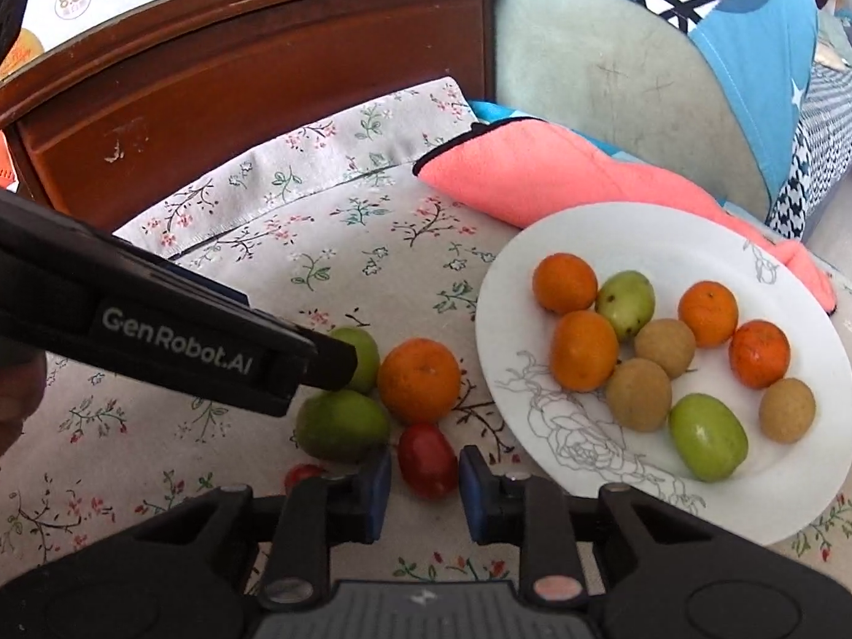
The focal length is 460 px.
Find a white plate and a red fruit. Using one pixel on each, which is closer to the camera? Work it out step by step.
White plate: at (796, 488), depth ≈ 13.4 cm
Red fruit: at (428, 461), depth ≈ 15.8 cm
Compare the depths: 13.4 < 15.8
Answer: white plate
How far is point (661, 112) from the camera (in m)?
0.32
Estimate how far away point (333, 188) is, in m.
0.33
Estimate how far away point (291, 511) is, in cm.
7.8
